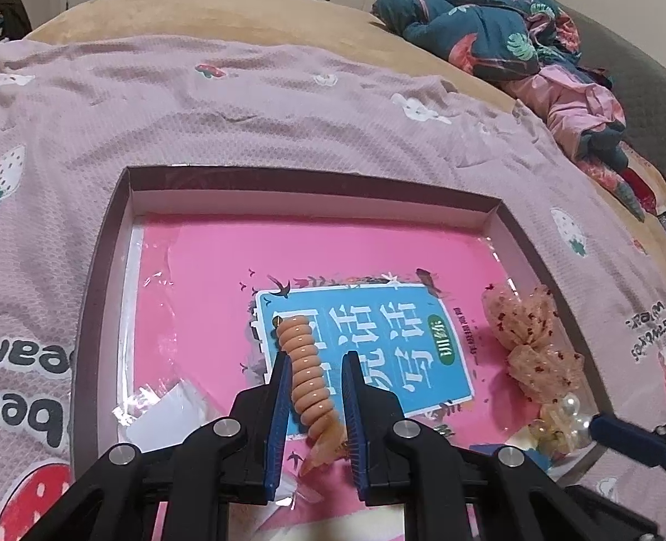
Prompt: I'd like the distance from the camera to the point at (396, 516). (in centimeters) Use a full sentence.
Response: The point at (396, 516) has a depth from the camera of 13.3 cm.

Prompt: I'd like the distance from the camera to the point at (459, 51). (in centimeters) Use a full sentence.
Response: The point at (459, 51) has a depth from the camera of 88.5 cm.

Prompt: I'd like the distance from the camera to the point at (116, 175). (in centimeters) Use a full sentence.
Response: The point at (116, 175) has a depth from the camera of 20.1 cm.

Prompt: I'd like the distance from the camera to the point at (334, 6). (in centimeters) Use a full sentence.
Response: The point at (334, 6) has a depth from the camera of 115.3 cm.

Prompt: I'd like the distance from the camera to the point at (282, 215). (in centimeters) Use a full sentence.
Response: The point at (282, 215) has a depth from the camera of 23.1 cm.

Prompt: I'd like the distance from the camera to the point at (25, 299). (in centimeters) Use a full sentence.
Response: The point at (25, 299) has a depth from the camera of 12.8 cm.

